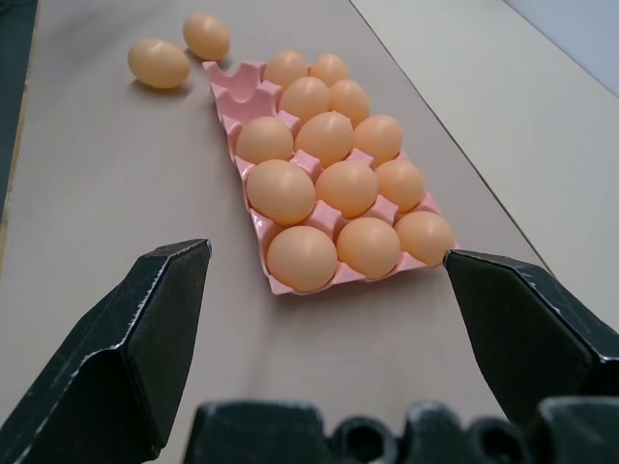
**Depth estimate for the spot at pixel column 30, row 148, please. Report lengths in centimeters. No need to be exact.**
Approximately 26 centimeters.

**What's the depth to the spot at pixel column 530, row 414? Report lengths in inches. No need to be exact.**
3 inches or so.

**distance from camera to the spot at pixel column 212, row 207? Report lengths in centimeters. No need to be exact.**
I'd estimate 27 centimeters.

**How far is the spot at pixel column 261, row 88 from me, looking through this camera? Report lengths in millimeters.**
The depth is 315 millimeters.

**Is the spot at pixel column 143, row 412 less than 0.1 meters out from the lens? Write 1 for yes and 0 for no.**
1

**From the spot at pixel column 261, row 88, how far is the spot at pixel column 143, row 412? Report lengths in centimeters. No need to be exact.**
Around 29 centimeters.

